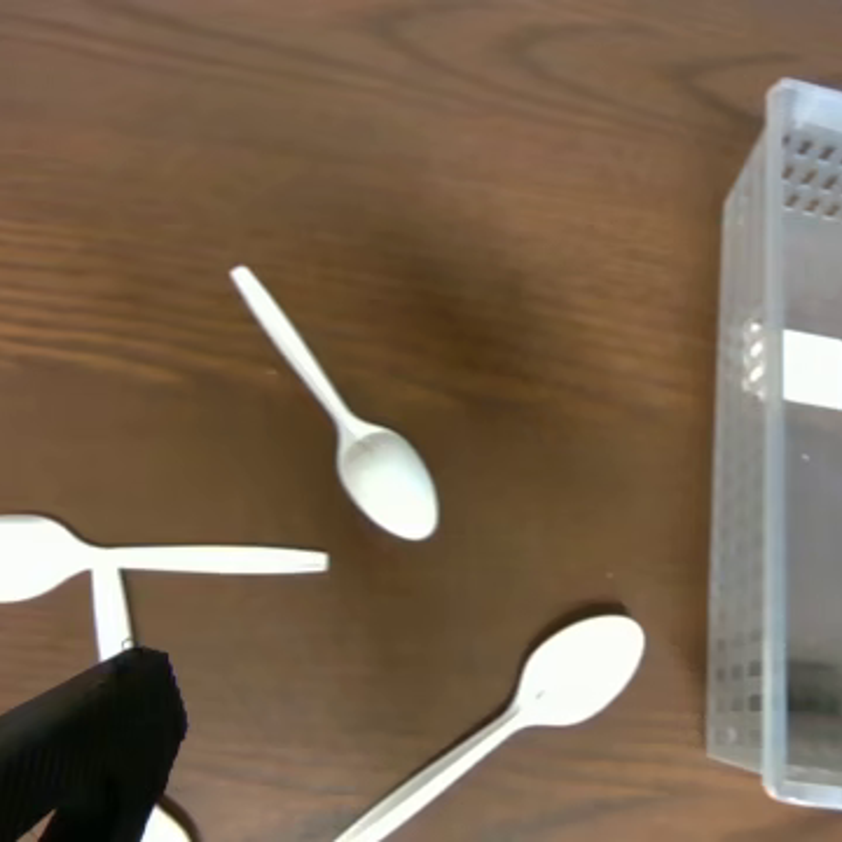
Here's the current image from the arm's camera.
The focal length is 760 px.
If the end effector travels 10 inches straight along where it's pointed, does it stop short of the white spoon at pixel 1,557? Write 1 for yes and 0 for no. 0
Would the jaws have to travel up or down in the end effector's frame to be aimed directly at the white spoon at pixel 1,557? down
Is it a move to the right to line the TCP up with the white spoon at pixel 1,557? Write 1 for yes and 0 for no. 0
